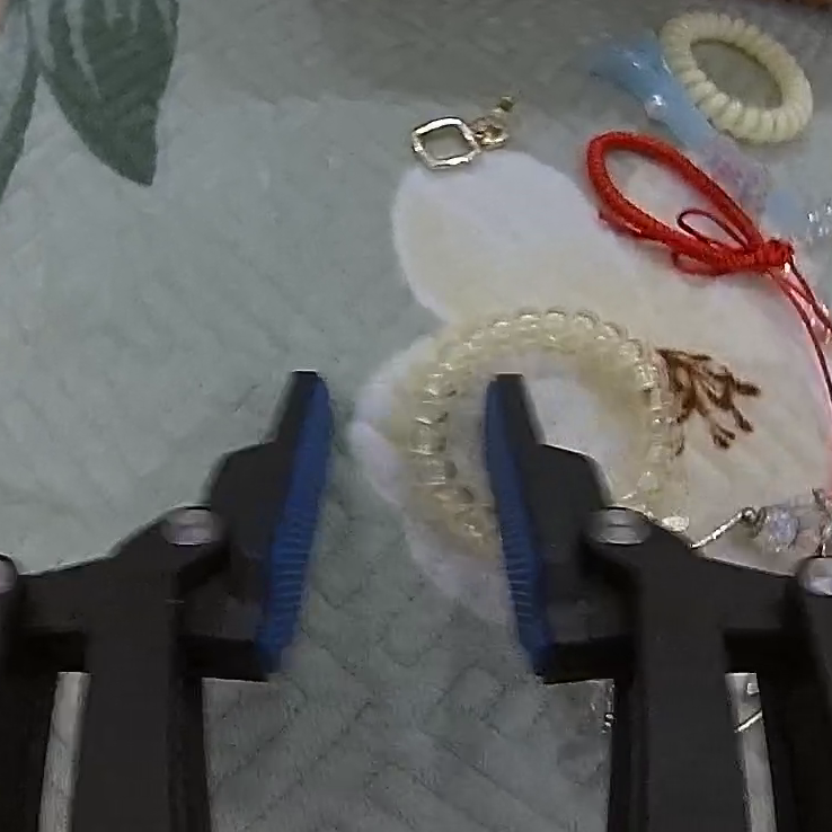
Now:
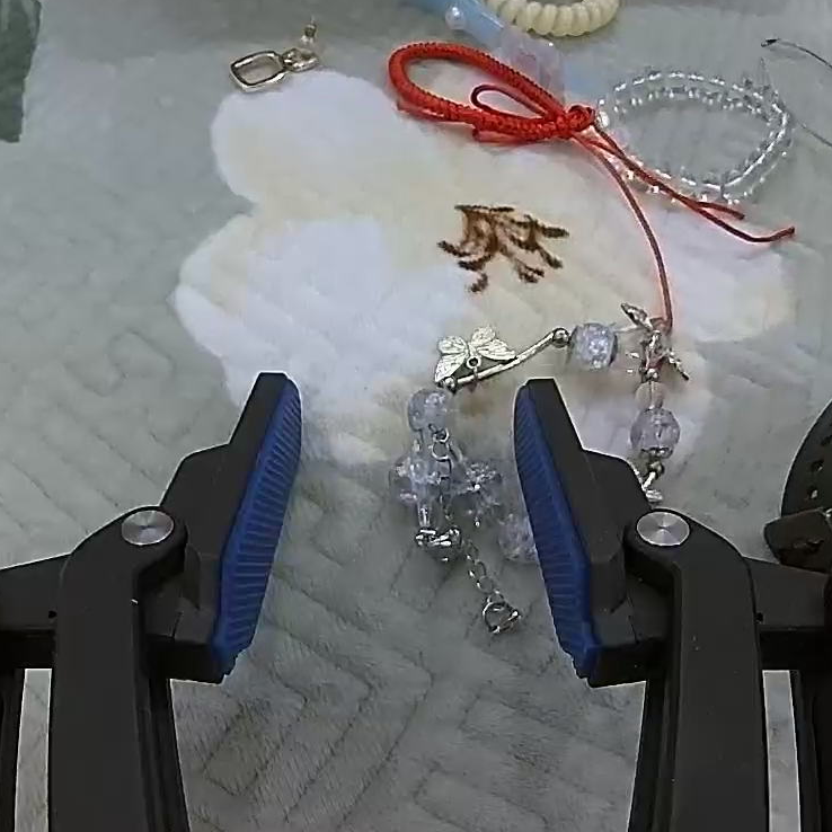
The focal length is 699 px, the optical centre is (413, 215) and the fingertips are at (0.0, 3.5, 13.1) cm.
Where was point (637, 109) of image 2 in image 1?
[823, 240]
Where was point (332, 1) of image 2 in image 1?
[516, 55]
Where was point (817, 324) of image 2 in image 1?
out of view
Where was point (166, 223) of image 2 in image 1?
[339, 333]
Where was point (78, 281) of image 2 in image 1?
[234, 396]
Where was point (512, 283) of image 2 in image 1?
[706, 448]
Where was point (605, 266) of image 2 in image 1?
[790, 430]
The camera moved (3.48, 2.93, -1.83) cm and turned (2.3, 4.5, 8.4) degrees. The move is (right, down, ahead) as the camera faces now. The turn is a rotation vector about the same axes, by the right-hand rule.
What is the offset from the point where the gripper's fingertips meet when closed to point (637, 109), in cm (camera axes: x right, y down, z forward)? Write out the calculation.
Match in image 1: (823, 240)
Lens distortion: too large to triangulate
Estimated depth ≈ 19.5 cm
Right of the camera ≈ 6.5 cm
Down from the camera ≈ -3.1 cm
Offset = (right, down, depth) − fingertips = (6.5, -3.1, 19.5) − (0.0, 3.5, 13.1) = (6.5, -6.6, 6.4) cm
Would closing now pinch that exact spot? no
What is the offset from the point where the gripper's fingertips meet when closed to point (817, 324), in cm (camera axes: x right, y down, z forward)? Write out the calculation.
Match in image 1: out of view, so can't triangulate
Estimated depth ≈ 14.8 cm
Right of the camera ≈ 9.8 cm
Down from the camera ≈ 2.6 cm
Offset = (right, down, depth) − fingertips = (9.8, 2.6, 14.8) − (0.0, 3.5, 13.1) = (9.8, -0.9, 1.7) cm
Would closing now pinch that exact spot? no
